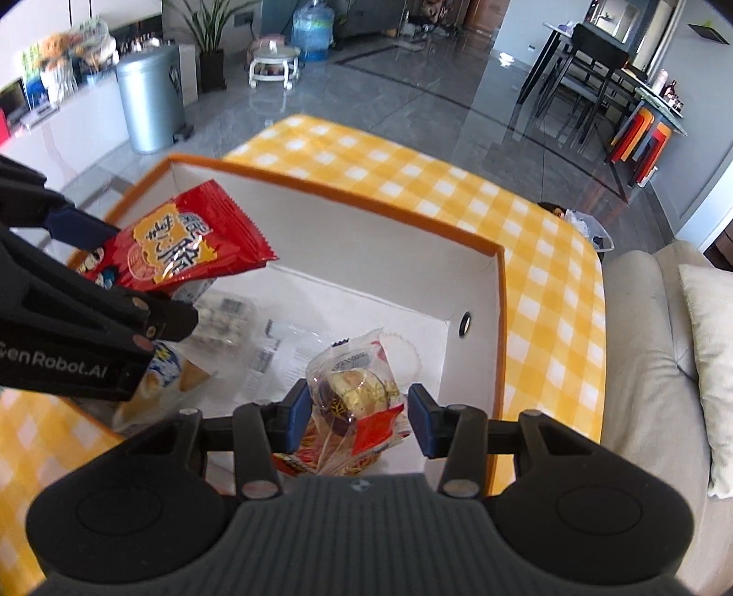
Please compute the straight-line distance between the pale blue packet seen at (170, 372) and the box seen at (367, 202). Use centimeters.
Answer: 18.8 cm.
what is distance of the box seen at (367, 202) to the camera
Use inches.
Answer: 9.6 in.
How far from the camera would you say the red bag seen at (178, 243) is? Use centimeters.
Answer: 13.9 cm.
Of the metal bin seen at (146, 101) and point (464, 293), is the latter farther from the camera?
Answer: Nope.
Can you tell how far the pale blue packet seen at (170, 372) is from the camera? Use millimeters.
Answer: 212 mm.
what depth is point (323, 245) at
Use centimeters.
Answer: 29.2 cm.
